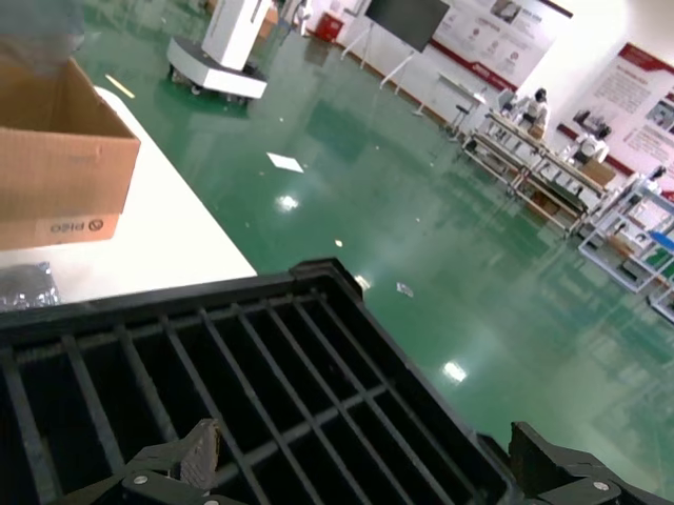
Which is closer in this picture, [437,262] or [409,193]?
[437,262]

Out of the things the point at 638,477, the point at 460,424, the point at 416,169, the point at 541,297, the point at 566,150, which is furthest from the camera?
the point at 566,150

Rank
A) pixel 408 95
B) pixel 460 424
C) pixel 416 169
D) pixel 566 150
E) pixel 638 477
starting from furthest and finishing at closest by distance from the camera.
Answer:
1. pixel 408 95
2. pixel 566 150
3. pixel 416 169
4. pixel 638 477
5. pixel 460 424

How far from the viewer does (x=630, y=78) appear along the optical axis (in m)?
5.991

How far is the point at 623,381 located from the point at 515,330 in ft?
3.942

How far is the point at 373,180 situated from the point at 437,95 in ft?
15.742

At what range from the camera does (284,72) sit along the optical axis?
522.7 cm

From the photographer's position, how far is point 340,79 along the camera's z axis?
6724 mm

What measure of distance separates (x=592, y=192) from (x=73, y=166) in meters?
6.625

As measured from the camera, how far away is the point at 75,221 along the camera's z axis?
53.9 centimetres

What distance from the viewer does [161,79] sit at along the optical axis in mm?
3065

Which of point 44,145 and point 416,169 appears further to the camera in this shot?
point 416,169

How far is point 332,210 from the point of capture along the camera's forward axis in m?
2.845

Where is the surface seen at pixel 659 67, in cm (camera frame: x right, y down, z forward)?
(455.2, -266.3, 579.3)

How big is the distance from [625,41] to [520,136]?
2016 millimetres

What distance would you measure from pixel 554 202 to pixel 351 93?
3512 millimetres

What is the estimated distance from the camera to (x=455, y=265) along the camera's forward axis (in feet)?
10.736

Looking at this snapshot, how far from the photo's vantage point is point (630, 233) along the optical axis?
5.820 metres

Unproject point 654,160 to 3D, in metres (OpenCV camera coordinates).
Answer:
(4.566, -1.373, 5.903)

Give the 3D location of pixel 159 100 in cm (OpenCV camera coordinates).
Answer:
(-122.3, -105.4, 278.8)

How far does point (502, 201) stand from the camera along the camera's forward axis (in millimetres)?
6026

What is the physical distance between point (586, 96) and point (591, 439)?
19.157 feet

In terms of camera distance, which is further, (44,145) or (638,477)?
(638,477)
